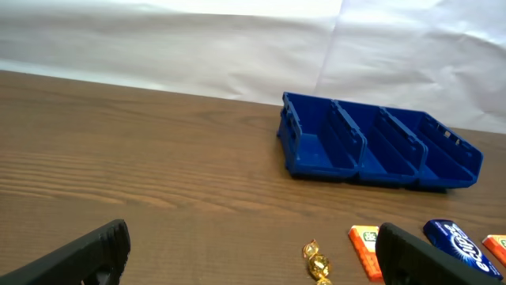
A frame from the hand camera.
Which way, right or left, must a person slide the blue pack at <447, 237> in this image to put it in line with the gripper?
left

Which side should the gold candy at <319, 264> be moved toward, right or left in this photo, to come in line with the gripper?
left

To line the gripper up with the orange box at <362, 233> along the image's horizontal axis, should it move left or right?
right

